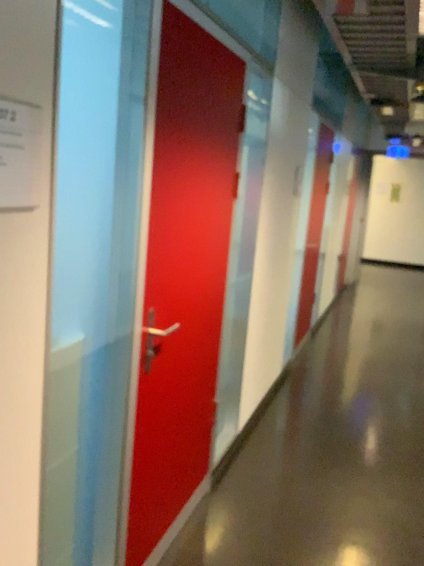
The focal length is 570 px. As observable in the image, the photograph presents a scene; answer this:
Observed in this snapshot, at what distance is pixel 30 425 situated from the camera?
1.37 meters

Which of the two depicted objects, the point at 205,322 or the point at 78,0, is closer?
the point at 78,0

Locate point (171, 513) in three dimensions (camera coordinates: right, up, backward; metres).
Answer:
(-0.18, -0.99, -2.48)

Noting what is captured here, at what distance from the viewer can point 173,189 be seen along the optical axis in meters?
2.02

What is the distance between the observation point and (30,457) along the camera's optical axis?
1.38 meters

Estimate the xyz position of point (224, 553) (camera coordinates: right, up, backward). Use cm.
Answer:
(5, -116, -247)

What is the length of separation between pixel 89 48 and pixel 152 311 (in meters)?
0.86

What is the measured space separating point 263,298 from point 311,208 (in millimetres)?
1560

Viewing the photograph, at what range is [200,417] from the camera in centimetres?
271

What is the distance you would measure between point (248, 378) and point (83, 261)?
2.12 metres

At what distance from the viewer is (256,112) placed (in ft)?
9.55

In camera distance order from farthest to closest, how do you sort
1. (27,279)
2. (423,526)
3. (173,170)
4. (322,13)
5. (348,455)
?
(348,455), (423,526), (322,13), (173,170), (27,279)

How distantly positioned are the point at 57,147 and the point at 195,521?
192 cm

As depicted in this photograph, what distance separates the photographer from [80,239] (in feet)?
5.44

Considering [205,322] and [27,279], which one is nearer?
[27,279]

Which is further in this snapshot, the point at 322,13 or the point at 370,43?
the point at 370,43

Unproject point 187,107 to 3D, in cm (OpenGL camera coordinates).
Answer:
(-9, 62, -202)

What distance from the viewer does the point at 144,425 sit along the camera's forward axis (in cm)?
208

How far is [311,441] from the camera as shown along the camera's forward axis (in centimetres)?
359

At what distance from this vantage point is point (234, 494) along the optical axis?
2.92 m

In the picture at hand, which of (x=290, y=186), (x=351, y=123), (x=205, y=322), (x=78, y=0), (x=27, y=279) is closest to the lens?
(x=27, y=279)

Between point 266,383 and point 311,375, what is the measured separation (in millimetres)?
748

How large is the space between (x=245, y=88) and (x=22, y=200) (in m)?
1.78
